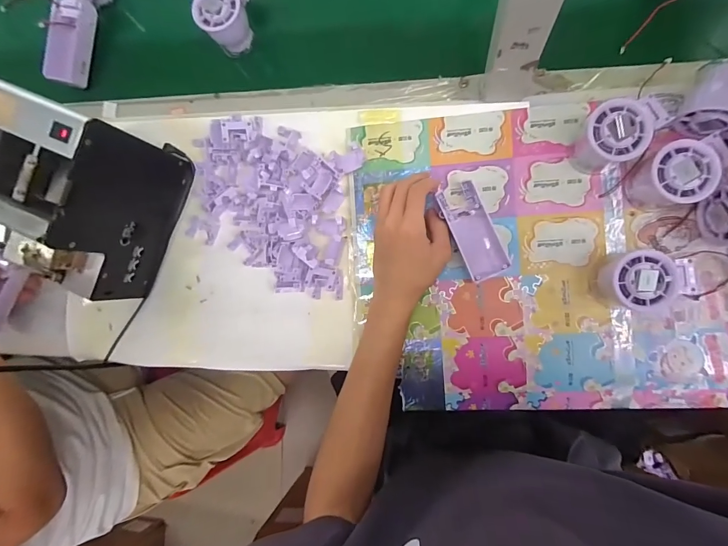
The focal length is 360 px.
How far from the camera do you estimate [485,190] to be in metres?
0.405

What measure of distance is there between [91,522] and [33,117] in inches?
24.37

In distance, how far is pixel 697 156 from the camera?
31.9 centimetres

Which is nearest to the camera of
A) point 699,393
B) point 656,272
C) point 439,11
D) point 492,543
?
point 492,543

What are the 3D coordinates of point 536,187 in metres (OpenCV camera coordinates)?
(0.193, -0.096, 0.395)

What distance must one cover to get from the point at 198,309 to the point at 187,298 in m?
0.020

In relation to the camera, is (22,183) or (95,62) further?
(95,62)

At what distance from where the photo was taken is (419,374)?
1.374ft

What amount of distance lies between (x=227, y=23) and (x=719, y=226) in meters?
0.574

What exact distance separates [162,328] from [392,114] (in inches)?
15.58

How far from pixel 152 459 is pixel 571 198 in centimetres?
76.7

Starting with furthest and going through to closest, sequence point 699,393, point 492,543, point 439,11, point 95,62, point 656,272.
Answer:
1. point 95,62
2. point 439,11
3. point 699,393
4. point 656,272
5. point 492,543

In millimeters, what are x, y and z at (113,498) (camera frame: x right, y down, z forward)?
(-412, 373, 623)

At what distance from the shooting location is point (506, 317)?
398 millimetres

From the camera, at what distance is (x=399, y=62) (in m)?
0.516

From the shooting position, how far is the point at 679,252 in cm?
36.4

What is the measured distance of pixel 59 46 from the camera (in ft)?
1.648

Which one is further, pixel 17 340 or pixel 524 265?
pixel 17 340

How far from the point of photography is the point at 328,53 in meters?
0.518

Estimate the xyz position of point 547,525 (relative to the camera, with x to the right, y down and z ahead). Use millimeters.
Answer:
(123, 169, 234)

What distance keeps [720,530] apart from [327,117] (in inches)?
18.76

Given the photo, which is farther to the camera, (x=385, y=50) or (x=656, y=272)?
(x=385, y=50)

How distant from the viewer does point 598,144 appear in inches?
13.30
